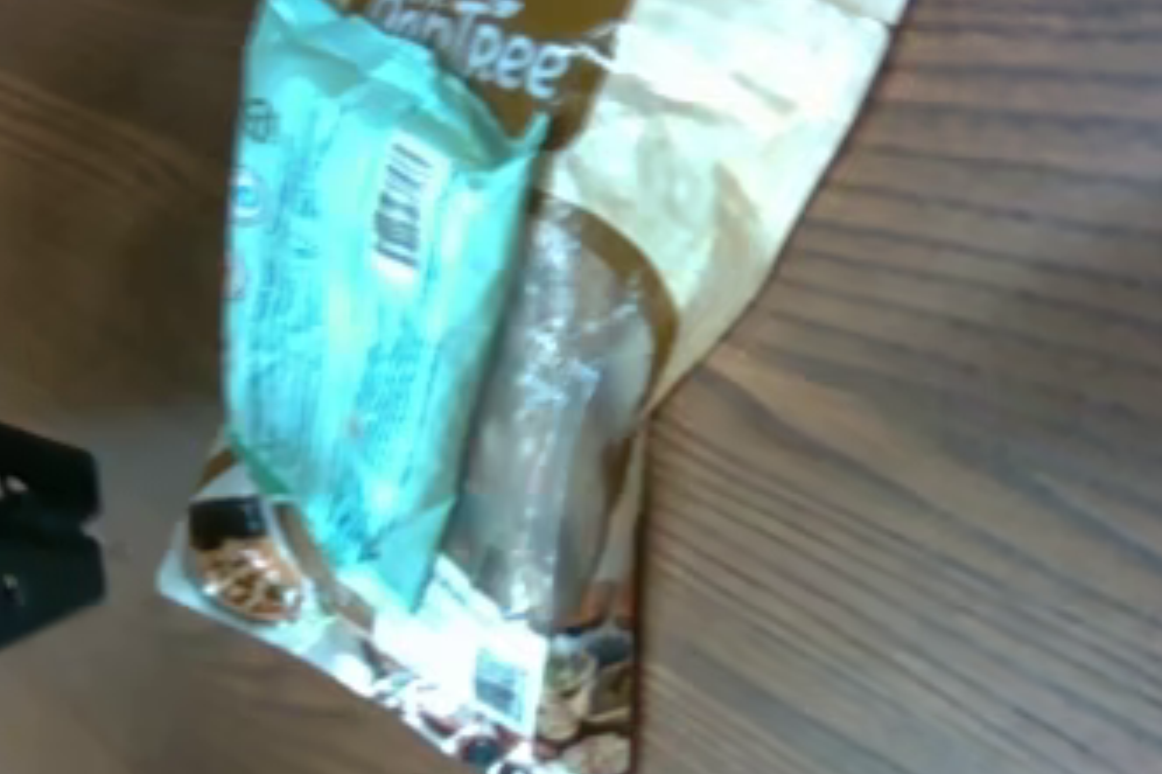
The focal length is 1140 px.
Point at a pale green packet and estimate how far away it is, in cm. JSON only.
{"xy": [379, 194], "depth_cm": 23.2}
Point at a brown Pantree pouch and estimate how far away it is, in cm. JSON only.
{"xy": [691, 43], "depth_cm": 21.1}
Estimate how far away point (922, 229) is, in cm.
20.6
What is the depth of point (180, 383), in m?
0.384
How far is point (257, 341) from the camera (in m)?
0.277
